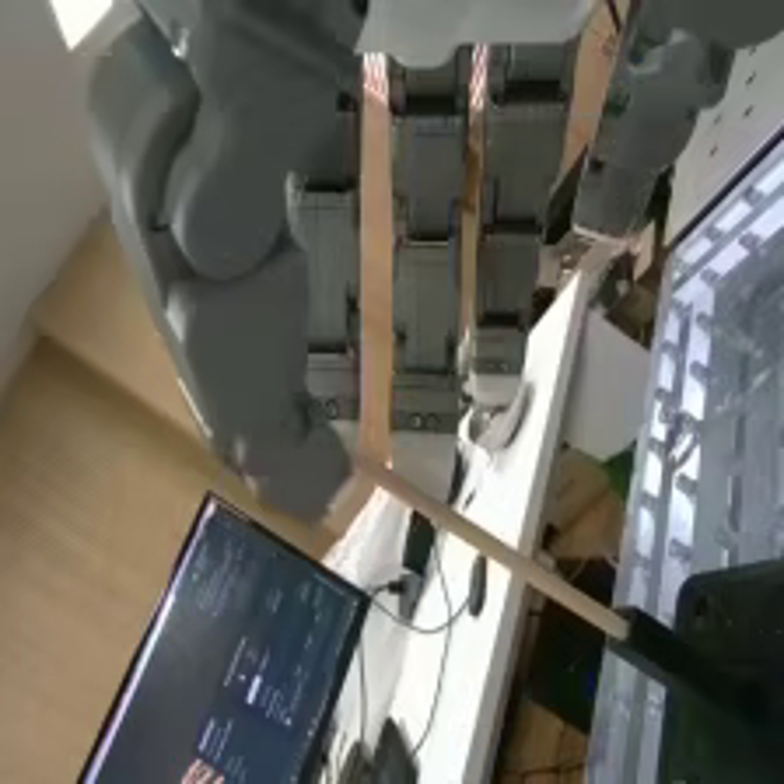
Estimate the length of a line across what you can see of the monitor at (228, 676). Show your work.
Actual size ≈ 32.3 cm
Opposite edges: (146, 639), (327, 721)
Apparent size = √((327 − 146)² + (721 − 639)²) = 199 px
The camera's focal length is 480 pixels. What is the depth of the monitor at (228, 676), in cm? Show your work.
Depth = focal length × actual size / apparent size = 480 × 32.3 / 199 = 77.9 cm
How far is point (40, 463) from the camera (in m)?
2.471
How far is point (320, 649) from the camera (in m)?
0.803
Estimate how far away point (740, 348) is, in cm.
22.7
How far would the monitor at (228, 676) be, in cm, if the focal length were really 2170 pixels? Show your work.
Depth = focal length × actual size / apparent size = 2170 × 32.3 / 199 = 352.2 cm
